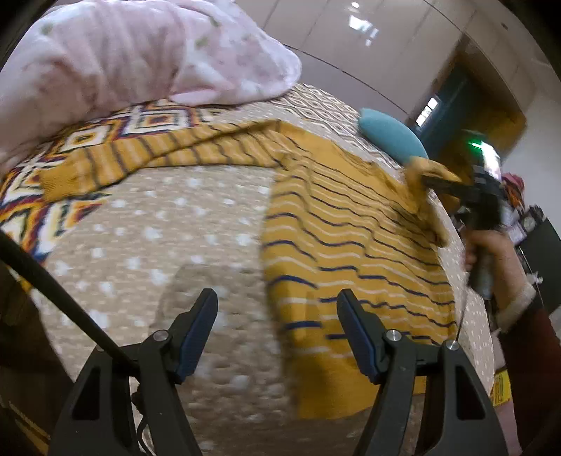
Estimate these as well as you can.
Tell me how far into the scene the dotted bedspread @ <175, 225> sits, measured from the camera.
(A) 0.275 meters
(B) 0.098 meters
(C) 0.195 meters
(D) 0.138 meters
C
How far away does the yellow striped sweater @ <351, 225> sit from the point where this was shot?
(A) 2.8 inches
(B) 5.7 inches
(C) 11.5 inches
C
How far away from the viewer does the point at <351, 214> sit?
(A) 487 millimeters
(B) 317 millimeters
B
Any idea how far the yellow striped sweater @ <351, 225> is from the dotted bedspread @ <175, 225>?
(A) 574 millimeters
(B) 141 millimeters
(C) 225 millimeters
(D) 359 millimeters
C
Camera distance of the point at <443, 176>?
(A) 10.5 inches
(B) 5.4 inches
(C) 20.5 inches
A
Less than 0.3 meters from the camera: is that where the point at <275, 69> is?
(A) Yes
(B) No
B
